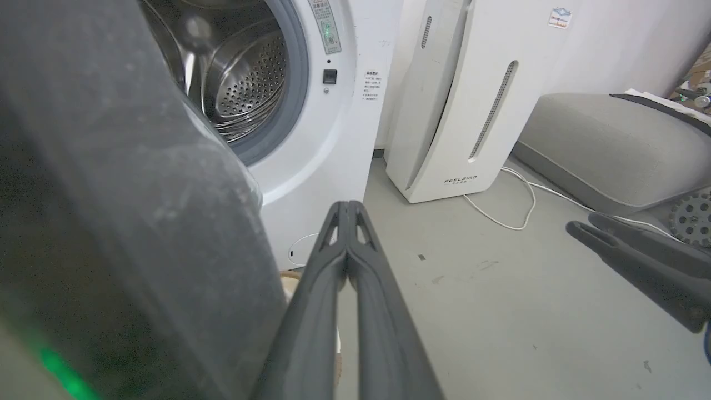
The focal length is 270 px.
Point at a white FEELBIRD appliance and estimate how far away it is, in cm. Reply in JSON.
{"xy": [492, 40], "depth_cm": 63.5}
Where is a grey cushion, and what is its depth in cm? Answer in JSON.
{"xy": [625, 157], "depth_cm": 84.4}
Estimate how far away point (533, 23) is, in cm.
64.0
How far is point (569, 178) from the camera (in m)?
1.02
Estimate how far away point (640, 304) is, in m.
0.76
